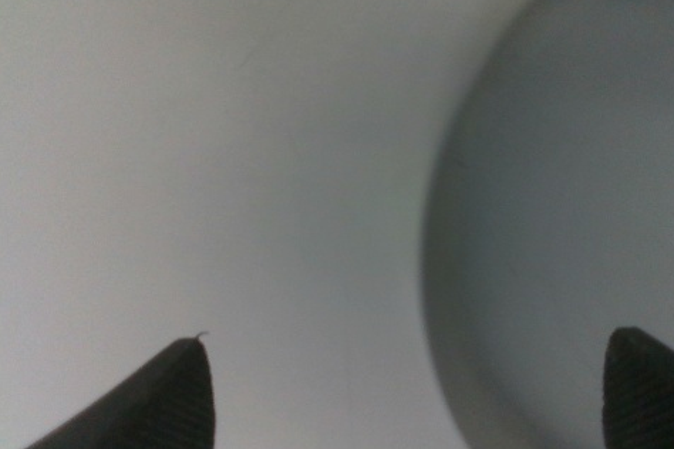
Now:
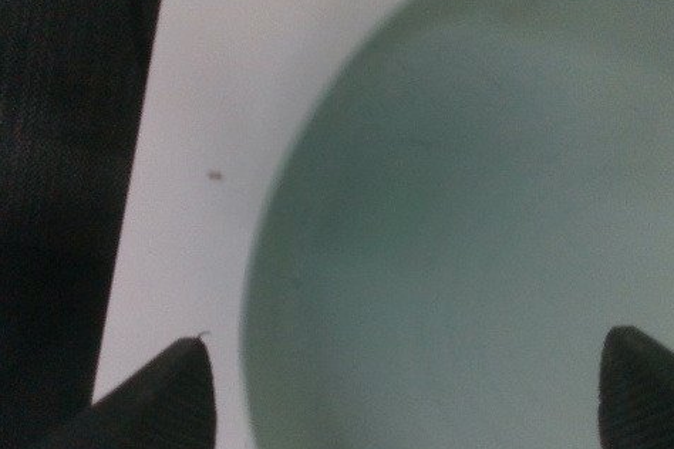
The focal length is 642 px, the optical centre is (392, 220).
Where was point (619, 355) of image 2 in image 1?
on the gripper
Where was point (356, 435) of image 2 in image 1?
out of view
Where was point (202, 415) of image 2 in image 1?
on the gripper
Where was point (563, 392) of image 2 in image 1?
out of view
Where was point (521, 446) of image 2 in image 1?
out of view
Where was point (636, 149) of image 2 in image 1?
out of view
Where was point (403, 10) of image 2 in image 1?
out of view
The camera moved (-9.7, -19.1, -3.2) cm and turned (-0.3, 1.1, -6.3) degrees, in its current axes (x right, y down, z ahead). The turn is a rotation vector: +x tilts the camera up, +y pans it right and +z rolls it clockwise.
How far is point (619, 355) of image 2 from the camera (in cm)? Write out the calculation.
Same point in image 1: it moves with the camera, so can't triangulate
Depth by eye ≈ 10.8 cm
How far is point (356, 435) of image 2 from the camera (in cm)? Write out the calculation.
Same point in image 1: out of view, so can't triangulate
Depth by eye ≈ 17.0 cm
